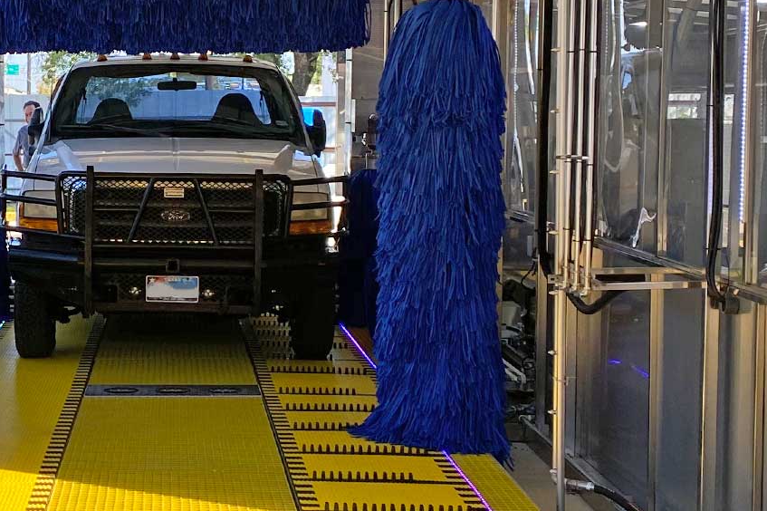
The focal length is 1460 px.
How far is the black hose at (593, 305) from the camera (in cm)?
546.5
